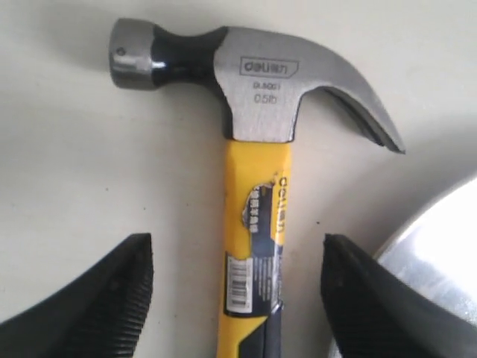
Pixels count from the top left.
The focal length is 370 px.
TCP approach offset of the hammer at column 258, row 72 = 0.9in
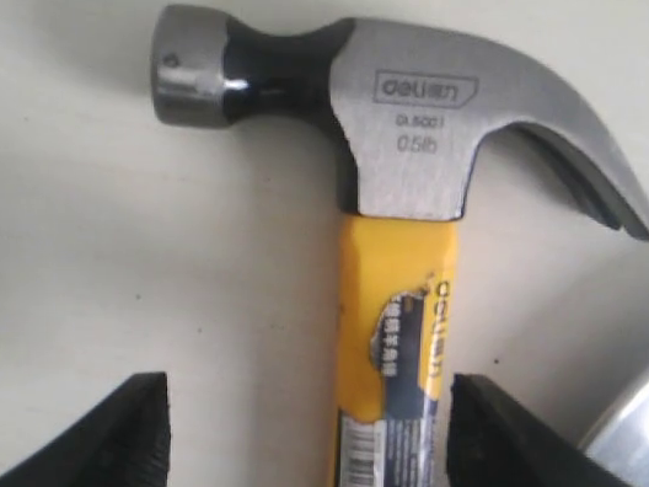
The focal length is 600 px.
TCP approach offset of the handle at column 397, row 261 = 0.7in
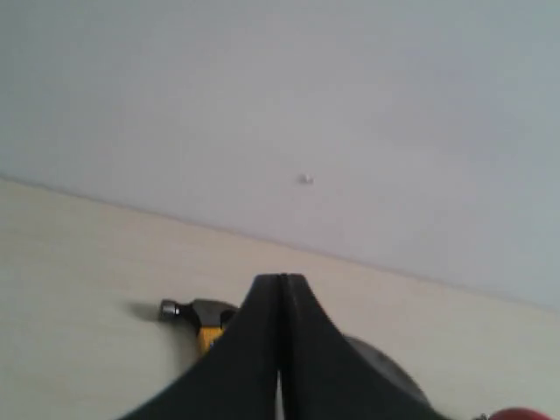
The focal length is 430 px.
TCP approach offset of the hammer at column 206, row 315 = 11.4in
